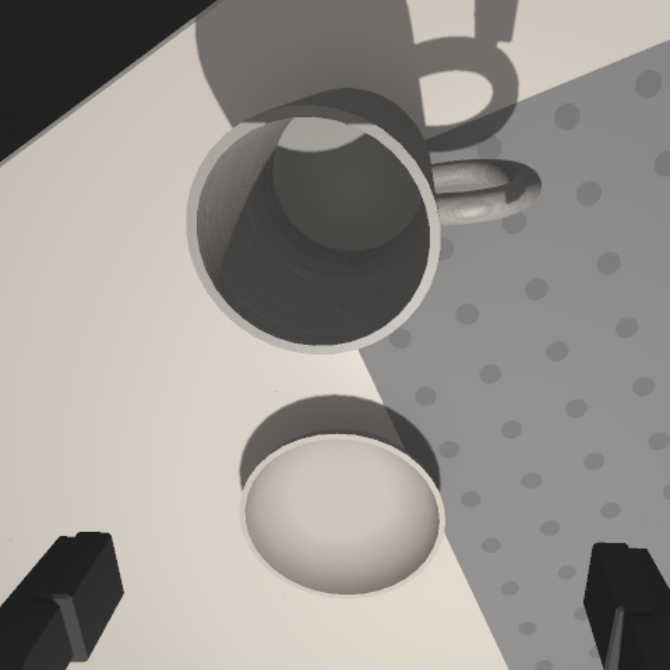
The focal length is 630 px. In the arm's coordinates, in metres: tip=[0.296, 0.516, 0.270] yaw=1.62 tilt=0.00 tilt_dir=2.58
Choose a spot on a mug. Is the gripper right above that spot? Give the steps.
Mug: pixel (332, 219)
Going straight down, the gripper lands at: (391, 256)
Error right in the image: about -0.026 m
Error up in the image: about 0.018 m
Image right, in the arm's axes = (cos(yaw), sin(yaw)) = (cos(1.62), sin(1.62)) = (-0.049, 0.999)
Image up, in the arm's axes = (-sin(yaw), cos(yaw)) = (-0.999, -0.049)
Move = error right * image right + error up * image up = -0.026 * (-0.049, 0.999) + 0.018 * (-0.999, -0.049) = (-0.017, -0.027) m
New position = tip + move = (0.296, 0.516) + (-0.017, -0.027) = (0.279, 0.489) m
Distance to move = sqrt((-0.017)^2 + (-0.027)^2) = 0.032 m
Lined up (within 0.02 m)? 0.032 >= 0.02, so no
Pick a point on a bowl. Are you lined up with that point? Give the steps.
Bowl: pixel (342, 514)
Going straight down, the gripper lands at: (391, 256)
Error right in the image: about -0.026 m
Error up in the image: about -0.147 m
Image right, in the arm's axes = (cos(yaw), sin(yaw)) = (cos(1.62), sin(1.62)) = (-0.049, 0.999)
Image up, in the arm's axes = (-sin(yaw), cos(yaw)) = (-0.999, -0.049)
Move = error right * image right + error up * image up = -0.026 * (-0.049, 0.999) + (-0.147) * (-0.999, -0.049) = (0.148, -0.019) m
New position = tip + move = (0.296, 0.516) + (0.148, -0.019) = (0.444, 0.497) m
Distance to move = sqrt(0.148^2 + (-0.019)^2) = 0.149 m
Lined up (within 0.02 m)? 0.149 >= 0.02, so no
